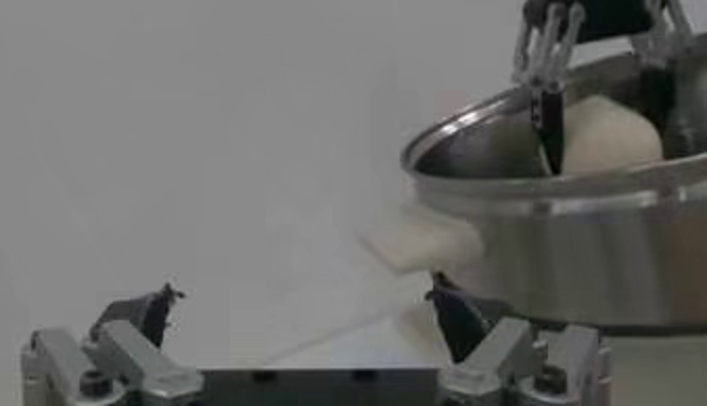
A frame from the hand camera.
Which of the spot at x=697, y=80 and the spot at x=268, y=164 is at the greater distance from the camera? The spot at x=268, y=164
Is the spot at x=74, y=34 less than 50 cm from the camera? No
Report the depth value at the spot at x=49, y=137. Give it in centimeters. Approx. 62.0 cm
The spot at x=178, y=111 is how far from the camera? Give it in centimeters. Approx. 64.7 cm
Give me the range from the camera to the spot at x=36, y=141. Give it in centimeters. Approx. 61.8 cm
